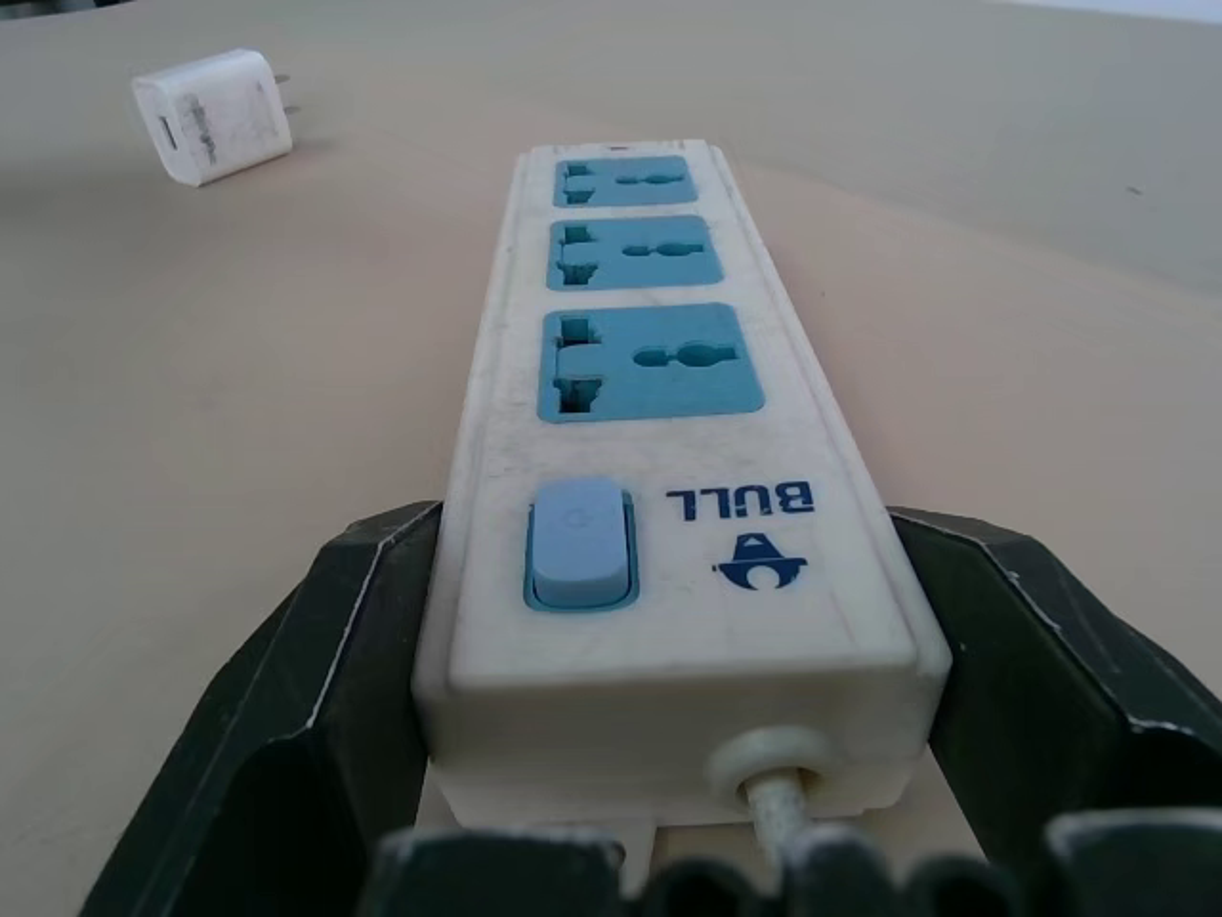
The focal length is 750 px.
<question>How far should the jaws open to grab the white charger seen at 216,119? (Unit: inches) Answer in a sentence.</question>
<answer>The white charger seen at 216,119 is roughly 2.1 in across.</answer>
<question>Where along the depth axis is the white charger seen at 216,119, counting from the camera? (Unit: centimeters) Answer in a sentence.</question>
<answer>The white charger seen at 216,119 is at a depth of 28.9 cm.</answer>
